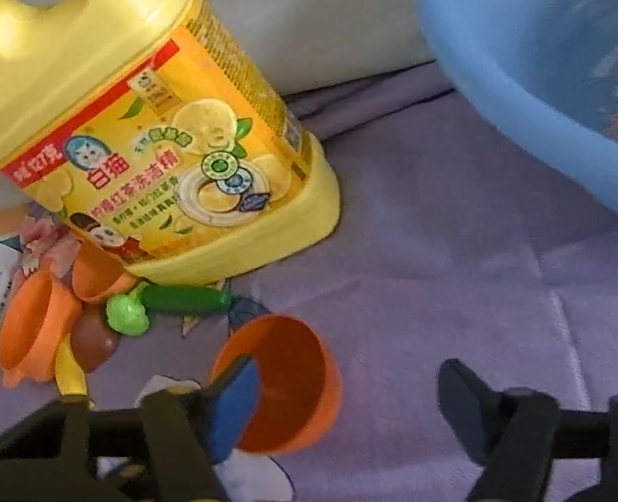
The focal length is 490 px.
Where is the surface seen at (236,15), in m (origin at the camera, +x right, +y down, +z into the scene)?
(-0.050, -0.156, 0.300)

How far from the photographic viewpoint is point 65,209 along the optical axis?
251 mm

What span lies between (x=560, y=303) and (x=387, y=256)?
0.308ft

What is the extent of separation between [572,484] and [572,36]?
0.244 m

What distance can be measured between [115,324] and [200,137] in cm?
16.5

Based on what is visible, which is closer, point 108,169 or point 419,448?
point 419,448

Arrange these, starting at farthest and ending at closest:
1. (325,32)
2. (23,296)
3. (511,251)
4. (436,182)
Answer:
(23,296), (325,32), (436,182), (511,251)

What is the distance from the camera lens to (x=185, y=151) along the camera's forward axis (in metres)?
0.219

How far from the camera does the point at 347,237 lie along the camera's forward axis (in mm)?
276

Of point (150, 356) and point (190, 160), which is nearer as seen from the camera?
point (190, 160)

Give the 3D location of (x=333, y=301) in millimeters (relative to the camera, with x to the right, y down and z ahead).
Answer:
(13, 27, 259)

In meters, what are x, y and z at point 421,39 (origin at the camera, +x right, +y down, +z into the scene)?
(0.068, -0.131, 0.279)

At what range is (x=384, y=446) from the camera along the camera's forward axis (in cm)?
20.5

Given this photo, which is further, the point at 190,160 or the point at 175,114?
the point at 190,160

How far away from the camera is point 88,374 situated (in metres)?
0.337

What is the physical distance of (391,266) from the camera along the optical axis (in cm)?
25.0

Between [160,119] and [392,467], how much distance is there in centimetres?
18.2

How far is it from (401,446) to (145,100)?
18.5 centimetres

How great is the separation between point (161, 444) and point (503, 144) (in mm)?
236

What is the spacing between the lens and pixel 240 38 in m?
0.306

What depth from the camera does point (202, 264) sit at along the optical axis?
0.286m

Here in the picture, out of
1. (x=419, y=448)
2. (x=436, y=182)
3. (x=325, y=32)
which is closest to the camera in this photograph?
(x=419, y=448)

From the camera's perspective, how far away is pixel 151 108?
198 mm
